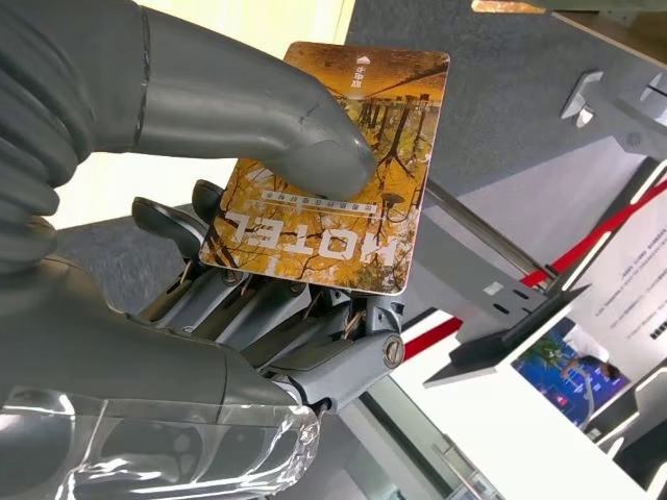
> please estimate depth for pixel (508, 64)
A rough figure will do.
Around 2.3 meters.
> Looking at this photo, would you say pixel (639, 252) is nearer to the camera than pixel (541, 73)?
no
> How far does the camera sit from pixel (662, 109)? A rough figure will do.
4.3 meters or so.
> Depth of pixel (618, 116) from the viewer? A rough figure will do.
That's 2.8 meters.
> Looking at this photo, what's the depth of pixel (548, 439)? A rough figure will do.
Approximately 3.0 meters.
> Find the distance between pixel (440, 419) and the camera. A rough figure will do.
Close to 3.0 meters.
